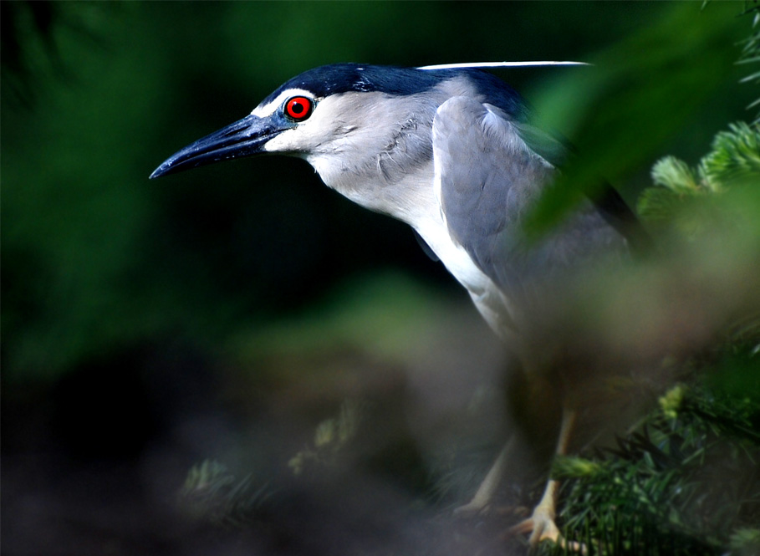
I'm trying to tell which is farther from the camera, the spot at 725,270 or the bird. the bird
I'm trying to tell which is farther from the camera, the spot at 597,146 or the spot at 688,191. the spot at 688,191
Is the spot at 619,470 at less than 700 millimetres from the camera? yes
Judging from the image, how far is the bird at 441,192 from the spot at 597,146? 339 millimetres
